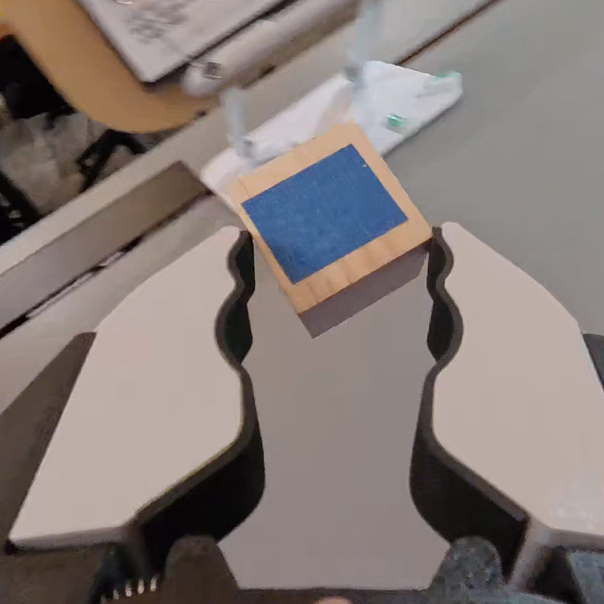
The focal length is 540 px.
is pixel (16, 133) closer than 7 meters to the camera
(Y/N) Y.
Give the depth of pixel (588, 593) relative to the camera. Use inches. It's 2.2 inches away.
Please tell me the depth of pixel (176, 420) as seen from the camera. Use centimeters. Close to 7.9 centimeters.
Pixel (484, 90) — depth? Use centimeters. Pixel (484, 90) sits about 44.7 centimeters away.
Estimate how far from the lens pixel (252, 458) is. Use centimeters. Its depth is about 7.8 centimeters.
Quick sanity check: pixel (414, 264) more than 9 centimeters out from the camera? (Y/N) Y.
